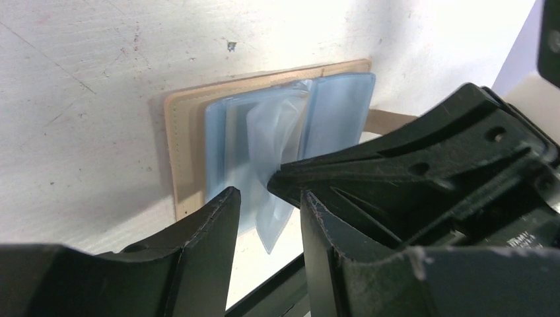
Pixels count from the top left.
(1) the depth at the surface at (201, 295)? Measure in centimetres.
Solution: The surface at (201, 295) sits about 8.2 centimetres away.
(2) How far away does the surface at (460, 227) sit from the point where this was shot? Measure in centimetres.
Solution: Close to 13.8 centimetres.
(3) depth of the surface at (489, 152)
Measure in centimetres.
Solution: Around 11.8 centimetres.
